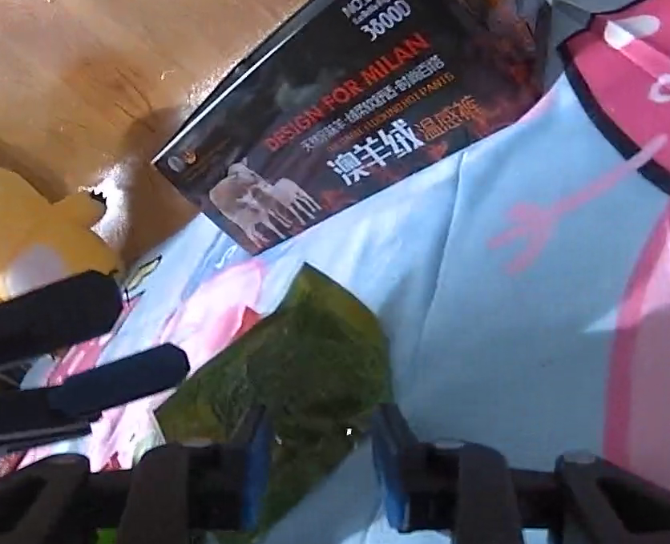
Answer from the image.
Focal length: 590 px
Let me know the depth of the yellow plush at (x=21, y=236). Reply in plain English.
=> The yellow plush at (x=21, y=236) appears at a camera distance of 55.0 cm.
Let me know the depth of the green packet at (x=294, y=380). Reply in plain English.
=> The green packet at (x=294, y=380) appears at a camera distance of 16.4 cm.
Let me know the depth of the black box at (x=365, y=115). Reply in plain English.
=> The black box at (x=365, y=115) appears at a camera distance of 24.4 cm.
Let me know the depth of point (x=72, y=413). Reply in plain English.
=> Point (x=72, y=413) appears at a camera distance of 20.2 cm.
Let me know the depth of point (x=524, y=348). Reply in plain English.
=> Point (x=524, y=348) appears at a camera distance of 14.4 cm.
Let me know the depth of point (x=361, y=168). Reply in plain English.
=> Point (x=361, y=168) appears at a camera distance of 26.6 cm.
